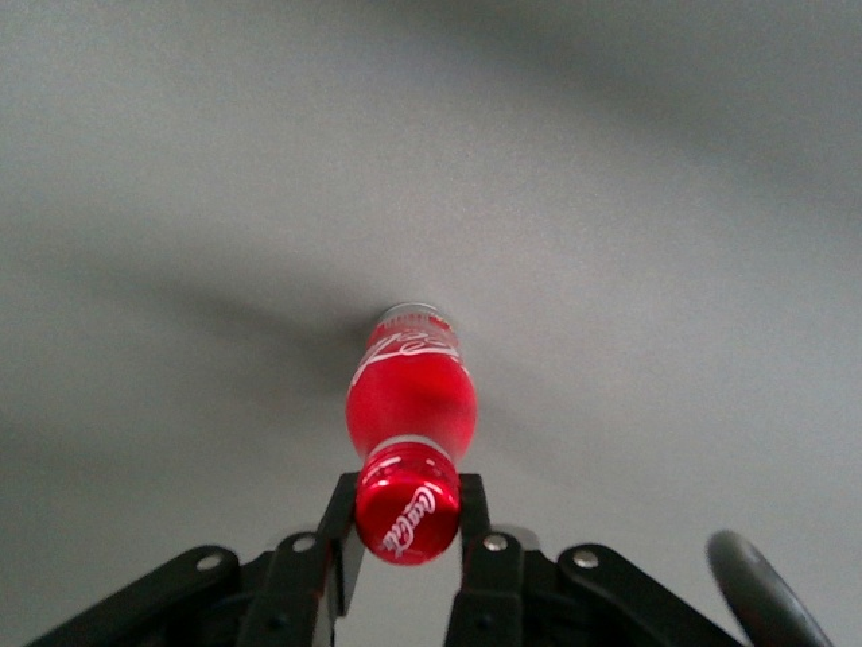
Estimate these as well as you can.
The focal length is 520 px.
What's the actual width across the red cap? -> roughly 1.0 in
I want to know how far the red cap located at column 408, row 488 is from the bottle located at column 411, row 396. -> roughly 2.0 in
